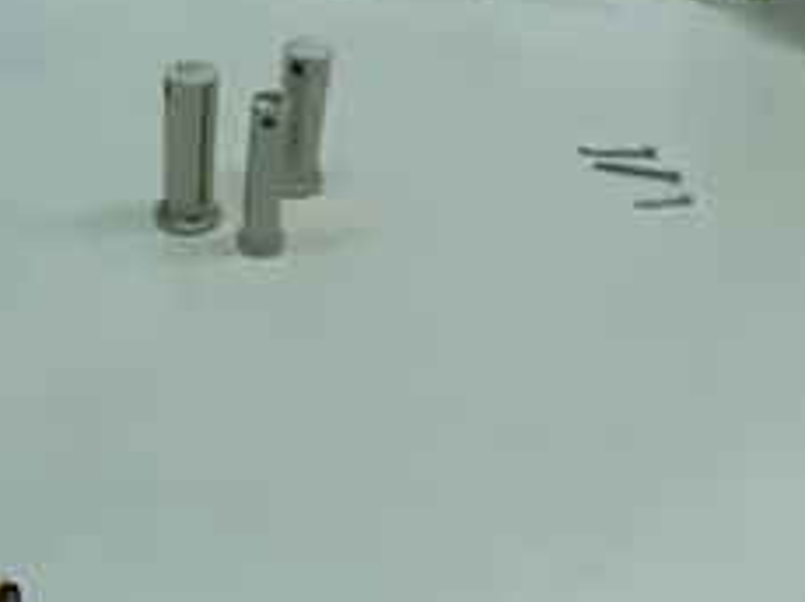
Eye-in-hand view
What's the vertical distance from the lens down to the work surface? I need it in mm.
~186 mm

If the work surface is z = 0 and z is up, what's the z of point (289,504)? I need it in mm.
~0 mm

